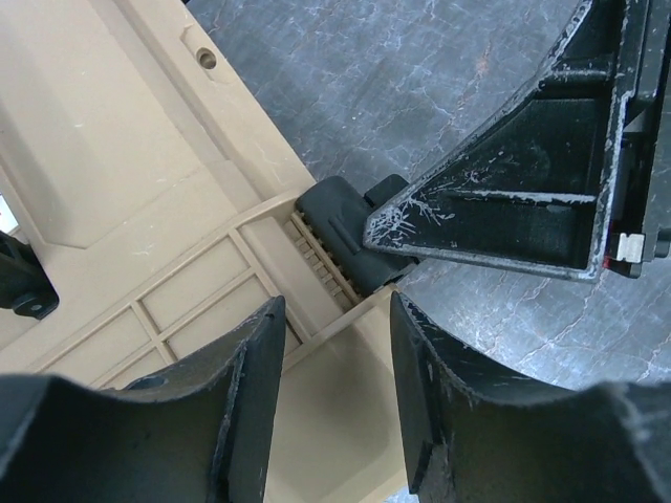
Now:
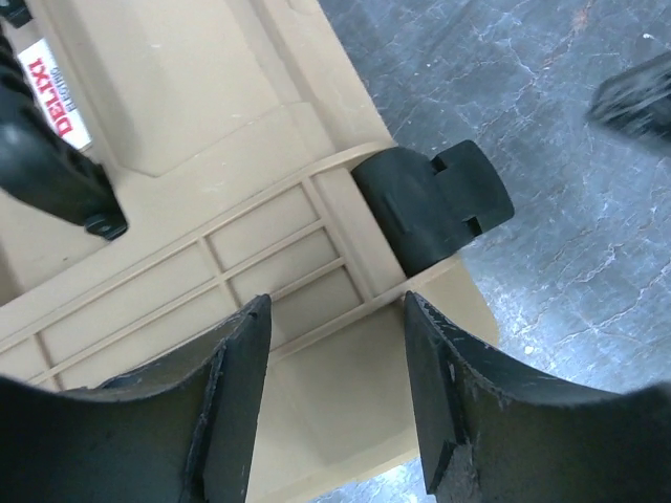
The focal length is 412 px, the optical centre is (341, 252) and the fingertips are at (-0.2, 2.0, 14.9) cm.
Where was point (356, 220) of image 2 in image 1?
[286, 264]
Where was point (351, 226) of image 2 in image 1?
[281, 270]
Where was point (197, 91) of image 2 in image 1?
[120, 161]
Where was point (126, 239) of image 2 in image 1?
[56, 315]
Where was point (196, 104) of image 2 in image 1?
[120, 173]
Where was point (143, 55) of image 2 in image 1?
[66, 134]
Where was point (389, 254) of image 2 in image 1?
[323, 291]
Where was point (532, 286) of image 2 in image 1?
[483, 311]
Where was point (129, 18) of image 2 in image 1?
[50, 101]
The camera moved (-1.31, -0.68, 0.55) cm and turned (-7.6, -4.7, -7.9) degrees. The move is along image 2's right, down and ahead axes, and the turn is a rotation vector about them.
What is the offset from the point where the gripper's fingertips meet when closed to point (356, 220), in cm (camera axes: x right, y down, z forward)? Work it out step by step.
Match in image 1: (286, 264)
Lens distortion: small
Corrected for the turn = (286, 264) rotated by (7.6, 4.7, 7.9) degrees = (322, 204)
Disparity in x = 322 - 356 = -34 px
Pixels from centre = 322 - 341 = -19 px
Depth = (focal length × move right - pixels from centre × move ahead) / disparity = (412 × (-1.31) - (-19) × 0.55) / (-34) = (-539.72 - (-10.45)) / (-34) = -529.27 / (-34) = 15.6 cm
Right of the camera = (x - centre x) × depth / focal length = (356 - 341) × 15.6 / 412 = 0.6 cm
Down from the camera = (y - centre y) × depth / focal length = (220 - 252) × 15.6 / 412 = -1.2 cm
From the fingertips = (right, down, depth) - fingertips = (0.6, -1.2, 15.6) - (-0.2, 2.0, 14.9) = (0.8, -3.2, 0.7) cm
Between the fingers? no
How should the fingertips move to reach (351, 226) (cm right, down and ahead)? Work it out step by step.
Match in image 1: (281, 270)
Lens distortion: small
Corrected for the turn = (281, 270) rotated by (7.6, 4.7, 7.9) degrees = (317, 209)
Disparity in x = 317 - 351 = -34 px
Pixels from centre = 317 - 341 = -24 px
Depth = (focal length × move right - pixels from centre × move ahead) / disparity = (412 × (-1.31) - (-24) × 0.55) / (-34) = (-539.72 - (-13.2)) / (-34) = -526.52 / (-34) = 15.5 cm
Right of the camera = (x - centre x) × depth / focal length = (351 - 341) × 15.5 / 412 = 0.4 cm
Down from the camera = (y - centre y) × depth / focal length = (226 - 252) × 15.5 / 412 = -1.0 cm
From the fingertips = (right, down, depth) - fingertips = (0.4, -1.0, 15.5) - (-0.2, 2.0, 14.9) = (0.6, -3.0, 0.6) cm
Between the fingers? no
